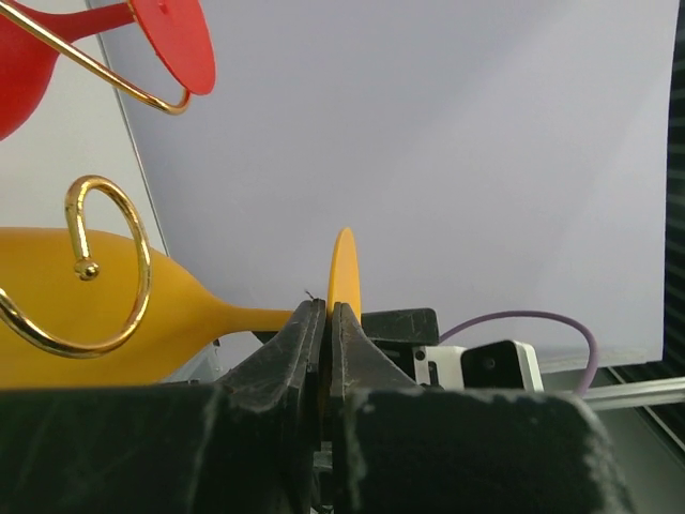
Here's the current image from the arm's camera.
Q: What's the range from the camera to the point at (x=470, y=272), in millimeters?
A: 848 millimeters
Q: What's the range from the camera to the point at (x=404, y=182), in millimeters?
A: 788 millimeters
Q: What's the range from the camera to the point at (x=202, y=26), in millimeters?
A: 203 millimeters
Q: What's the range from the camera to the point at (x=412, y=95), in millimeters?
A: 735 millimeters
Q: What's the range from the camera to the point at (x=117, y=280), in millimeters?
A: 154 millimeters
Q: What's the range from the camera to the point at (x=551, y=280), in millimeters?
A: 844 millimeters
